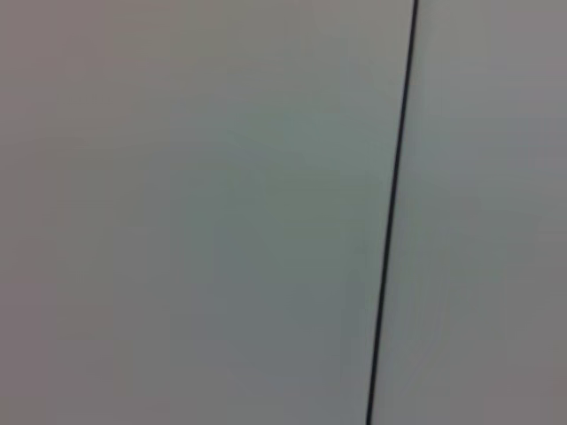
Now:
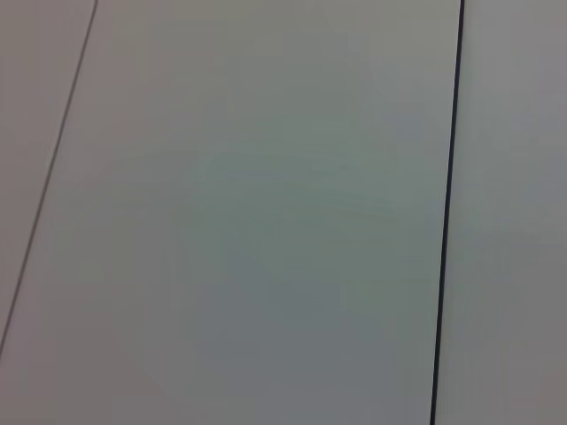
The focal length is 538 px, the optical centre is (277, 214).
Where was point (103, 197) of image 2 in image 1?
out of view
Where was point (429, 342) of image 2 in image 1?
[371, 322]
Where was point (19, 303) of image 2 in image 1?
out of view
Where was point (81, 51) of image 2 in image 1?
out of view
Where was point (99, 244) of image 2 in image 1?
out of view
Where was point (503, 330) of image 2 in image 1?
[460, 308]
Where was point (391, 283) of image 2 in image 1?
[328, 250]
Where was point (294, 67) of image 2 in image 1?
out of view
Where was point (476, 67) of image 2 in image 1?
out of view
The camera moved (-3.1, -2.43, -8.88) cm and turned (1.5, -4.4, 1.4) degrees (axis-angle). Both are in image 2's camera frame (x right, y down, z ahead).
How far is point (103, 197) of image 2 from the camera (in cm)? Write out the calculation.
Match in image 1: out of view, so can't triangulate
Depth by eye ~ 49.7 cm
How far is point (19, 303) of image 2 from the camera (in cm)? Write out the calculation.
Match in image 1: out of view, so can't triangulate
Depth by eye ~ 48.2 cm
